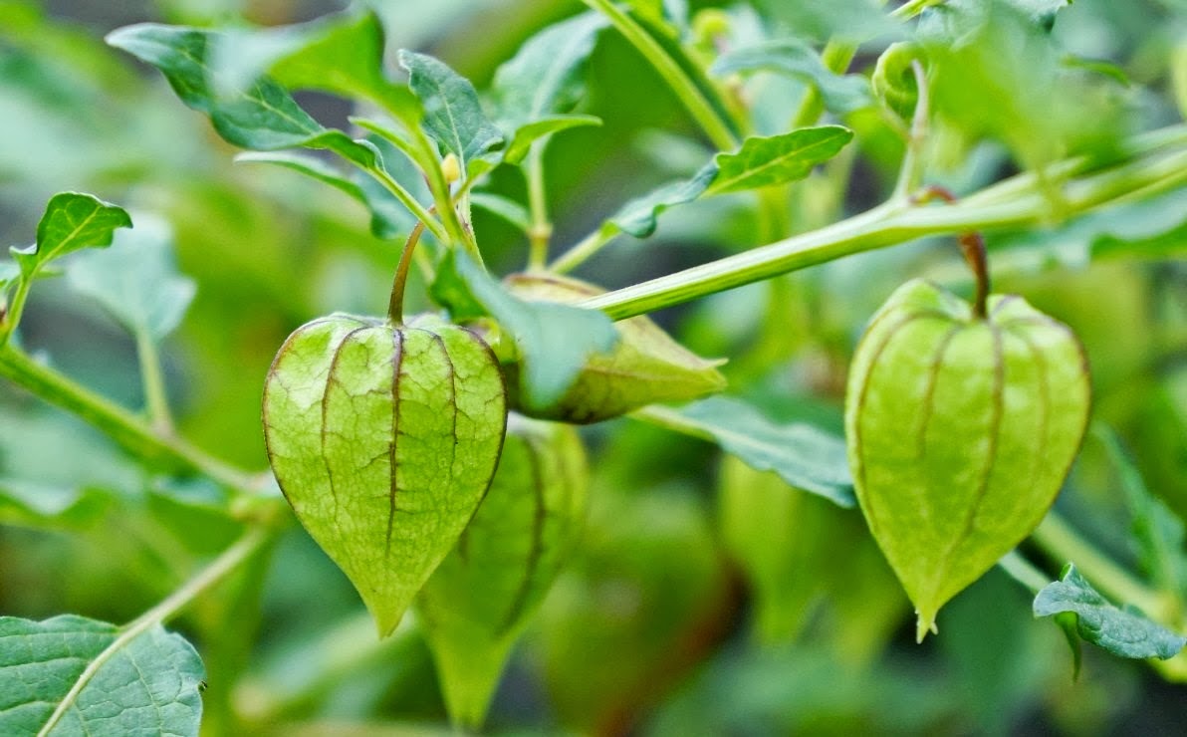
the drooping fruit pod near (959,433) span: 3.6 centimeters
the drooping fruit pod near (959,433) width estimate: 2.4 centimeters
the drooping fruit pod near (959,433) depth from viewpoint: 18.2 centimeters
